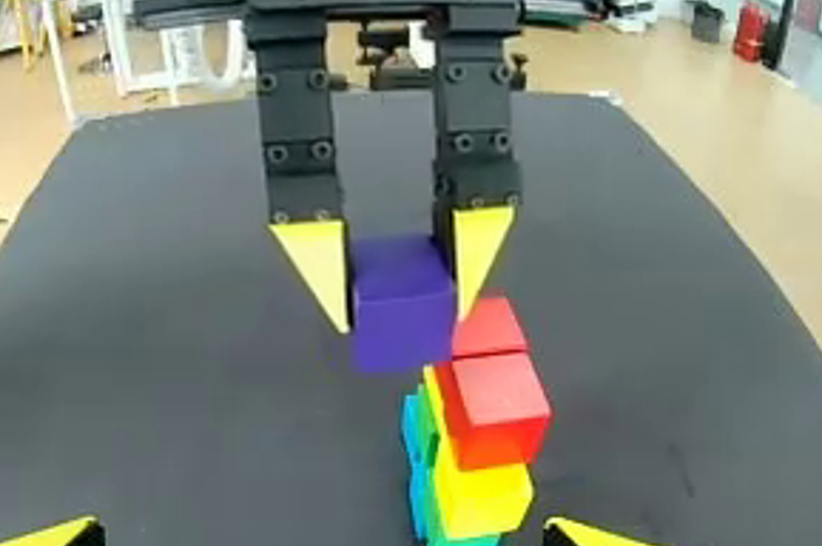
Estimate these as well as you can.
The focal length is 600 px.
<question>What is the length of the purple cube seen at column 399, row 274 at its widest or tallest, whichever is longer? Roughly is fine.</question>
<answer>Around 4 cm.</answer>
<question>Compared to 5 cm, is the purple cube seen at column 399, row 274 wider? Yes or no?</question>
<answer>No.</answer>
